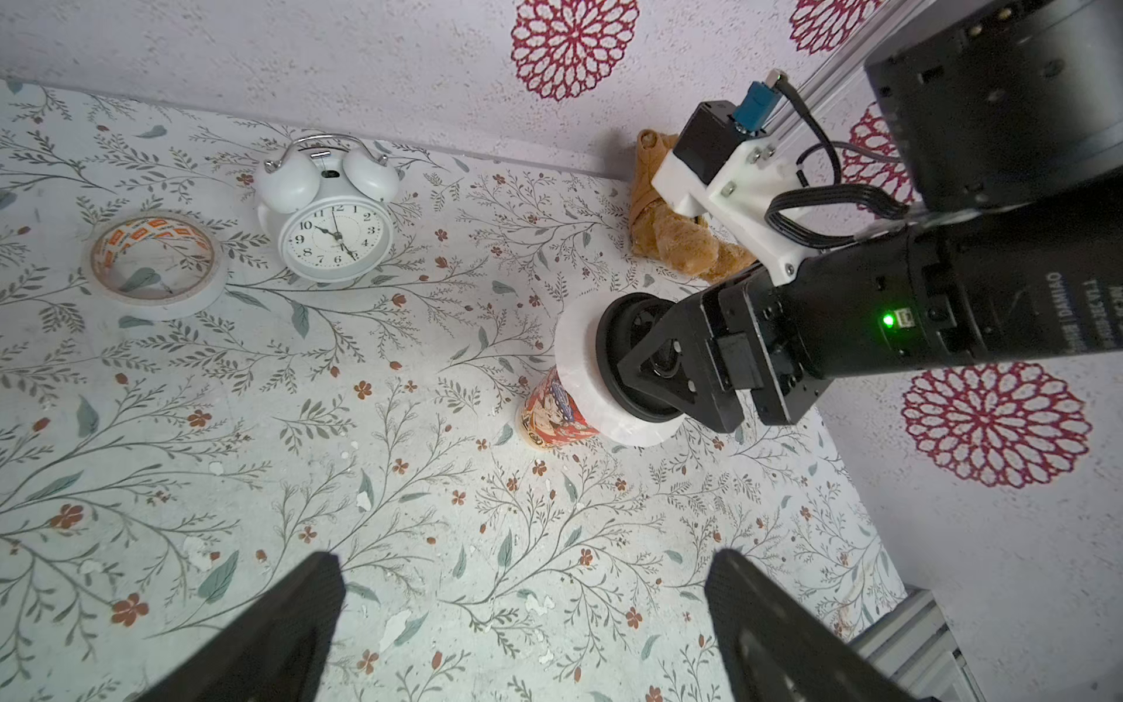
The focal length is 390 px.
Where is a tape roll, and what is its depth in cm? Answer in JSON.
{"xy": [154, 261], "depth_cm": 35.2}
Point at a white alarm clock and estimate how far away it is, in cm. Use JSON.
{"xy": [325, 188], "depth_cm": 31.9}
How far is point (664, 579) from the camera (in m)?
0.421
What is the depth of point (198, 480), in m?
0.306
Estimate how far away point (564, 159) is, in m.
0.672
